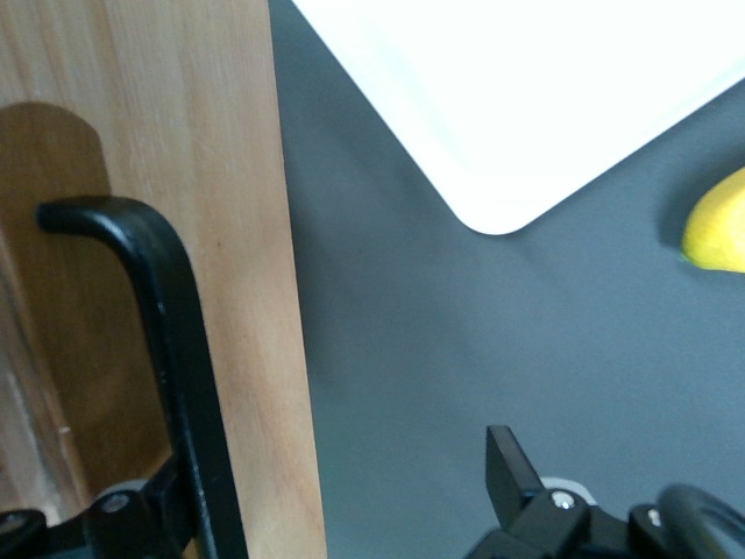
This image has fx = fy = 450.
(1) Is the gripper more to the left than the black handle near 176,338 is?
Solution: No.
